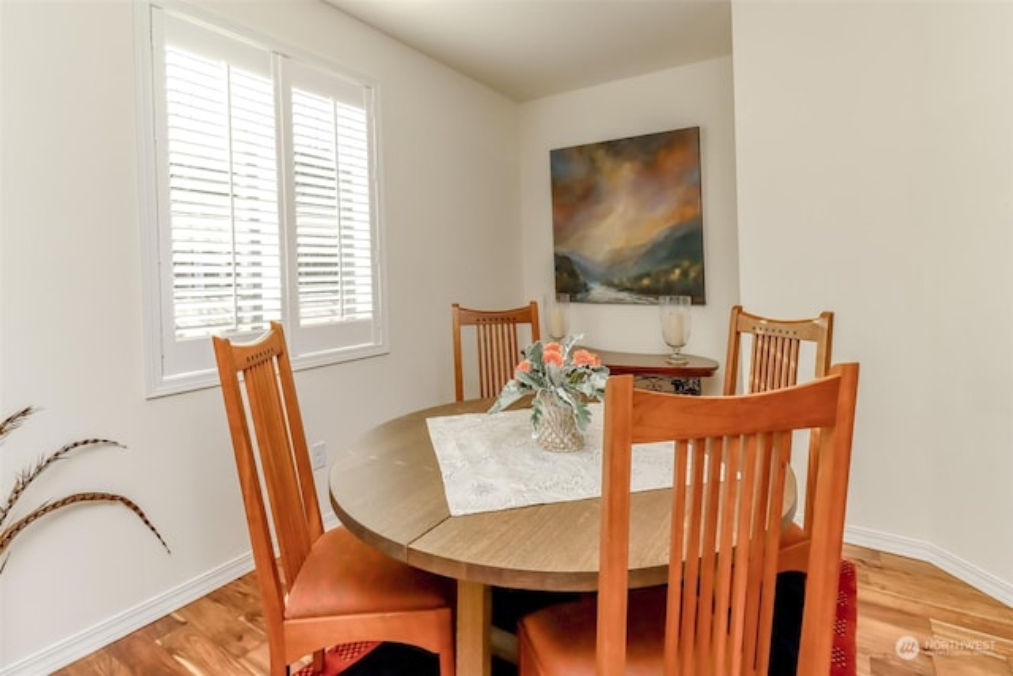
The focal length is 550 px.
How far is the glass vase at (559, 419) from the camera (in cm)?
145.5
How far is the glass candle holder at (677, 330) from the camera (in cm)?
319.7
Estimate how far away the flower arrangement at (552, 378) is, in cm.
144.8
